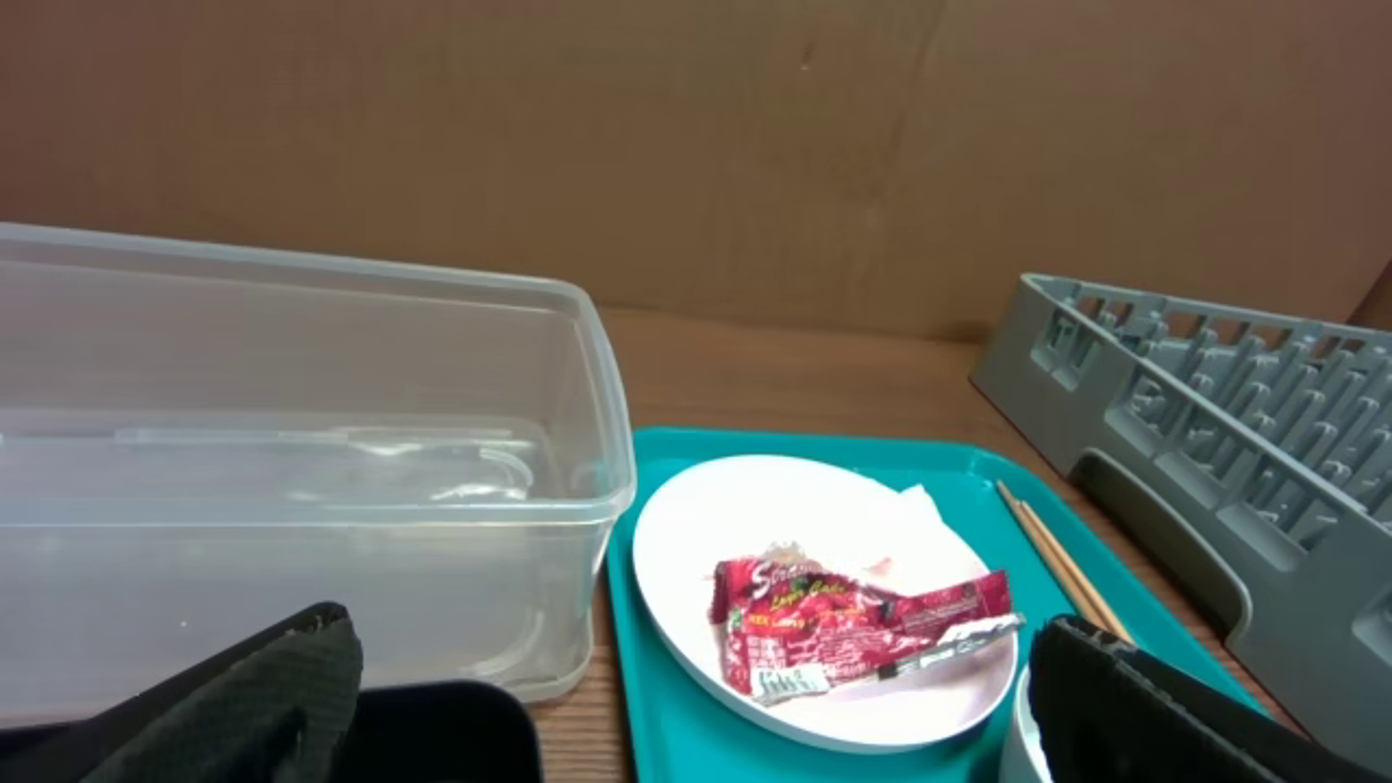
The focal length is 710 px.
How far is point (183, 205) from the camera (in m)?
0.51
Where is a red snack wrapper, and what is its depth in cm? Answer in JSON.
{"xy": [823, 631], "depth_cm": 31.0}
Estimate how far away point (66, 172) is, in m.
0.48
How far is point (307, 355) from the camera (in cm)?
35.2
